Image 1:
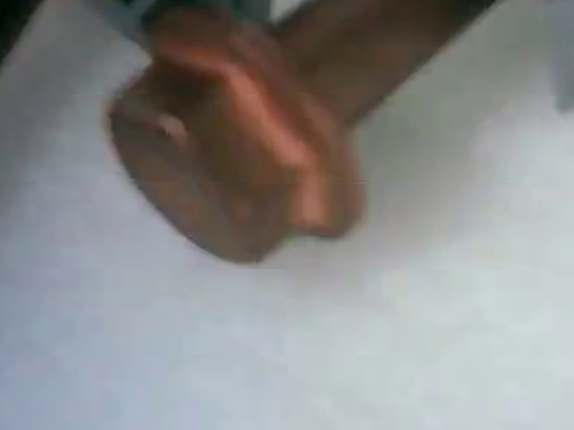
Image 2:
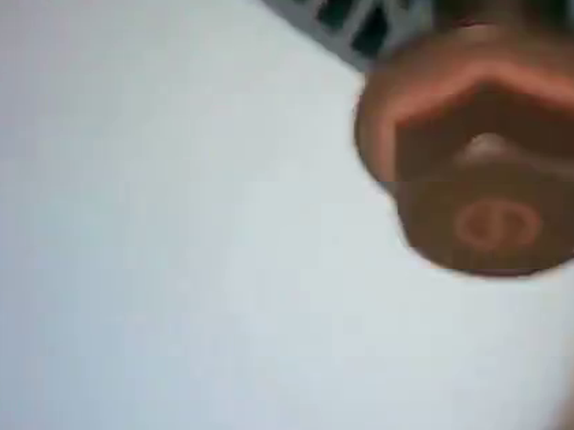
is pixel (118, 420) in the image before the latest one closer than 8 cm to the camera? no
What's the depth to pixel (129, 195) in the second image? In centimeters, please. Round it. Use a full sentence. The photo places pixel (129, 195) in the second image at a depth of 28 cm.
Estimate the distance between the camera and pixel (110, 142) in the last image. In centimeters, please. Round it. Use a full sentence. The distance between the lens and pixel (110, 142) in the last image is 27 cm.
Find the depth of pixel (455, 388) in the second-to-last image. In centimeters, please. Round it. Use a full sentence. Looking through the camera, pixel (455, 388) in the second-to-last image is about 15 cm away.
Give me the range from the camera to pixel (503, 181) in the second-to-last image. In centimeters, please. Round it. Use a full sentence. Pixel (503, 181) in the second-to-last image lies at roughly 13 cm from the camera.
